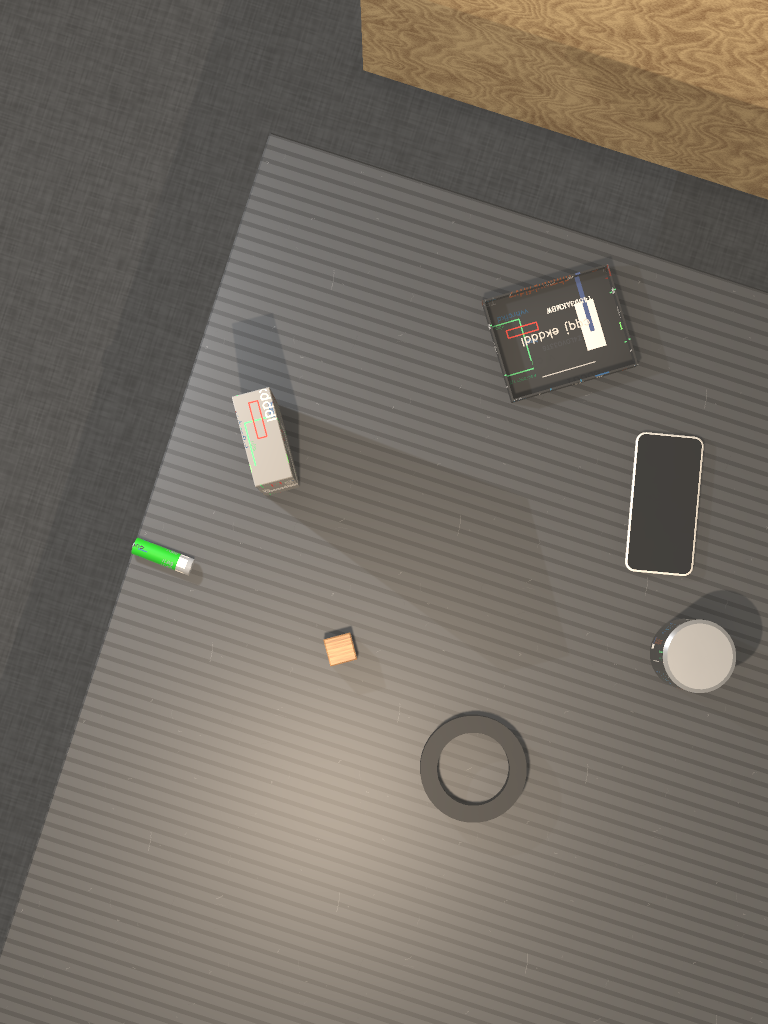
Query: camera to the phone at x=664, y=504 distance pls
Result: 218 cm.
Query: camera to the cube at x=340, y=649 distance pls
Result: 215 cm.
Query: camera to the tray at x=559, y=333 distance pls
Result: 219 cm.
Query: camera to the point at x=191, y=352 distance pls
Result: 314 cm.
